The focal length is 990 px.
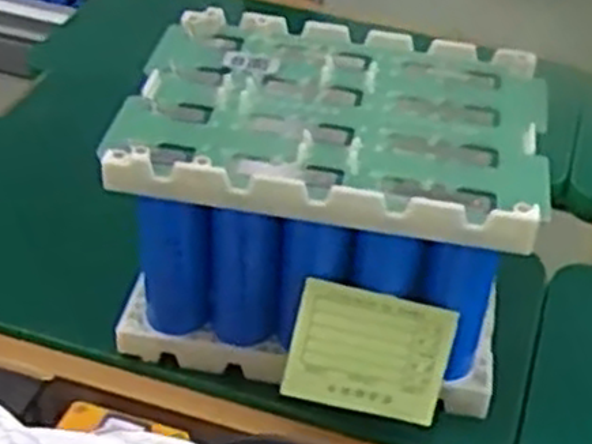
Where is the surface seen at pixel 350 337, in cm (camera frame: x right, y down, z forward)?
(3.2, 6.6, 57.1)

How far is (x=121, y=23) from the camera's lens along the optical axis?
1.03 metres

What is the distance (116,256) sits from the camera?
0.91 meters

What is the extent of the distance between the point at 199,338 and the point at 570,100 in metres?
0.39

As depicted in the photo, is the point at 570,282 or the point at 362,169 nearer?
the point at 362,169

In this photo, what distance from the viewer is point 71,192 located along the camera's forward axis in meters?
0.92

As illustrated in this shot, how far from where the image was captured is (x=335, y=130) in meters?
0.58

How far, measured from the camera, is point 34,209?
0.92 metres

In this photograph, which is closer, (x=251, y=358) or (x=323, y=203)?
(x=323, y=203)

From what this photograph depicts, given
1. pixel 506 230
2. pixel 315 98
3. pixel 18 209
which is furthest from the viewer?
pixel 18 209

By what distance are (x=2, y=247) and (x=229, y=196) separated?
1.492 feet

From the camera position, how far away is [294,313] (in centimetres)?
59.4

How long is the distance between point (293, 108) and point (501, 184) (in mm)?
136

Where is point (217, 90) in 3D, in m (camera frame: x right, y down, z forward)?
(-0.048, -0.081, 0.609)

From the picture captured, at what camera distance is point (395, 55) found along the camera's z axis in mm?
656

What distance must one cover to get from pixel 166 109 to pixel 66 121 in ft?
1.11

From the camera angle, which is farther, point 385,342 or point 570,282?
point 570,282

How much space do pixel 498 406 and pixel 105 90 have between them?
47.8cm

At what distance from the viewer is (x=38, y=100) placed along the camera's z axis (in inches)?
36.62

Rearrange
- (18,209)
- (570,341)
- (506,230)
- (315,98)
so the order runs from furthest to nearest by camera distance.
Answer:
(18,209)
(570,341)
(315,98)
(506,230)

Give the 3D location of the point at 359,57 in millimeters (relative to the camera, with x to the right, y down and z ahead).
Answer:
(42, -109, 651)

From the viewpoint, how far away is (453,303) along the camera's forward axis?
56.6cm

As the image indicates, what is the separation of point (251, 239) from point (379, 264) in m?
0.07
